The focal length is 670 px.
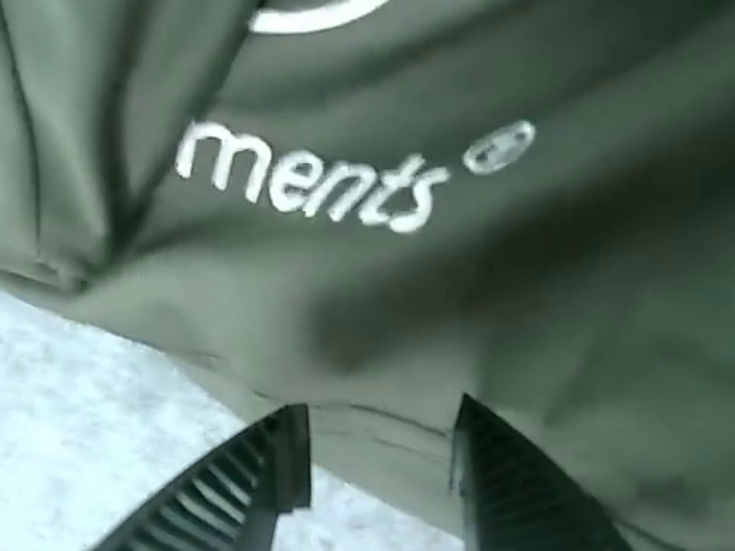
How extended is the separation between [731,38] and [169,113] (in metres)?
0.101

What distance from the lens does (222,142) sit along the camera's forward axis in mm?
143

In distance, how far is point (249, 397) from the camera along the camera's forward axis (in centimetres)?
15.1

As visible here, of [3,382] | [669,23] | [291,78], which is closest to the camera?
[669,23]

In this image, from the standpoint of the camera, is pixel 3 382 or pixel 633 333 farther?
pixel 3 382

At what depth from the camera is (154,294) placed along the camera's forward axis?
0.145m

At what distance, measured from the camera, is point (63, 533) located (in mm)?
208

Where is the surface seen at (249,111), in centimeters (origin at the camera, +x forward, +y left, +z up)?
(14.0, 2.4, 3.3)

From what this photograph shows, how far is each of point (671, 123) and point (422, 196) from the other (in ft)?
0.144

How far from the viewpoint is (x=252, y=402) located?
0.496 ft

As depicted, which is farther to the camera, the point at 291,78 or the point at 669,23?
the point at 291,78

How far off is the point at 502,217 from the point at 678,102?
3.4cm

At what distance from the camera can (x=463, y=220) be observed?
12.9cm

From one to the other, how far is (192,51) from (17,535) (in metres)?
0.177

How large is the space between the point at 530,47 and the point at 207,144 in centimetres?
6.8

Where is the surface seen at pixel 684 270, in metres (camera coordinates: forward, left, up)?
(0.121, -0.056, 0.001)

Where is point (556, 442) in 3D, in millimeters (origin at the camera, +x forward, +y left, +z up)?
(128, -36, -32)

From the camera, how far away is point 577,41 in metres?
0.117

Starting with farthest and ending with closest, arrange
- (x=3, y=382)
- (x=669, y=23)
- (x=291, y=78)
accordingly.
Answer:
(x=3, y=382)
(x=291, y=78)
(x=669, y=23)

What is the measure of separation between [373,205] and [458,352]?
0.034 meters

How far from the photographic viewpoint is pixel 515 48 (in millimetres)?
120

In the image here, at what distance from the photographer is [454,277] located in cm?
13.0

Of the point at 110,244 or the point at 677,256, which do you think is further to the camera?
the point at 110,244
